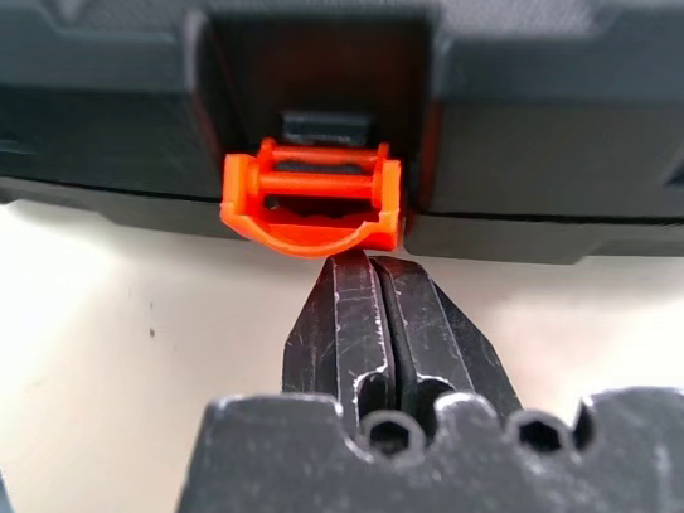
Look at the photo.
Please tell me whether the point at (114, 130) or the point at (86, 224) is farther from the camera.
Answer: The point at (86, 224)
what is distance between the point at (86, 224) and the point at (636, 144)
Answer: About 135 millimeters
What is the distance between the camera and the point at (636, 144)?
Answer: About 74 millimeters
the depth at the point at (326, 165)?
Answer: About 87 millimeters
